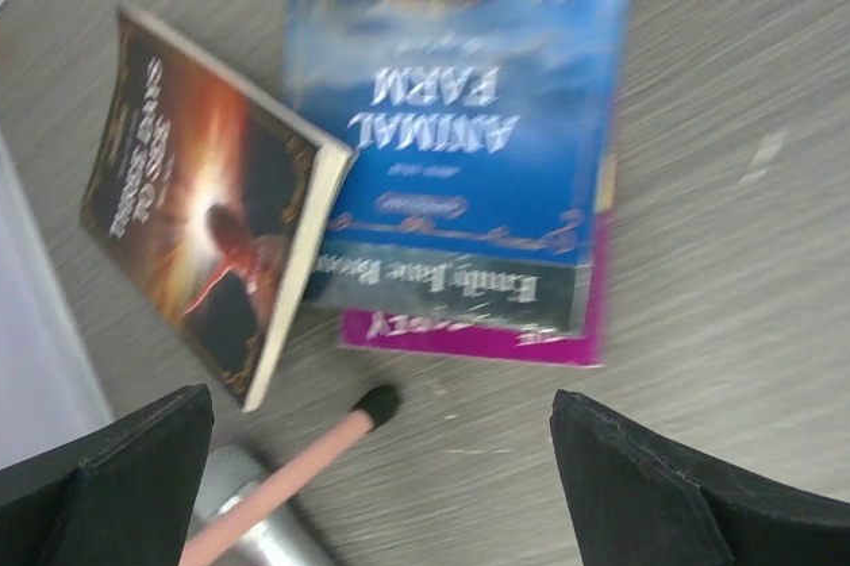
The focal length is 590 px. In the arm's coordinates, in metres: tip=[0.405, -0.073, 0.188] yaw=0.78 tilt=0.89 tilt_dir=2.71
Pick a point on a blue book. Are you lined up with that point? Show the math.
Blue book: pixel (464, 87)
Spot straight below the gripper: (498, 348)
Error right in the picture ≈ -0.008 m
Error up in the picture ≈ 0.112 m
Picture right, in the arm's axes = (cos(yaw), sin(yaw)) = (cos(0.78), sin(0.78)) = (0.711, 0.703)
Picture up, in the arm's axes = (-sin(yaw), cos(yaw)) = (-0.703, 0.711)
Move = error right × picture right + error up × picture up = -0.008 × (0.711, 0.703) + 0.112 × (-0.703, 0.711) = (-0.084, 0.074) m
Target = tip + move = (0.405, -0.073) + (-0.084, 0.074) = (0.321, 0.001) m
Length of the move = √((-0.084)² + 0.074²) = 0.112 m
Lined up (within 0.02 m)? 0.112 ≥ 0.02, so no
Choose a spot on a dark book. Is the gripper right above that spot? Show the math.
Dark book: pixel (216, 176)
Spot straight below the gripper: (498, 348)
Error right in the picture ≈ -0.140 m
Error up in the picture ≈ 0.087 m
Picture right, in the arm's axes = (cos(yaw), sin(yaw)) = (cos(0.78), sin(0.78)) = (0.711, 0.703)
Picture up, in the arm's axes = (-sin(yaw), cos(yaw)) = (-0.703, 0.711)
Move = error right × picture right + error up × picture up = -0.140 × (0.711, 0.703) + 0.087 × (-0.703, 0.711) = (-0.161, -0.037) m
Target = tip + move = (0.405, -0.073) + (-0.161, -0.037) = (0.244, -0.110) m
Length of the move = √((-0.161)² + (-0.037)²) = 0.165 m
Lined up (within 0.02 m)? 0.165 ≥ 0.02, so no
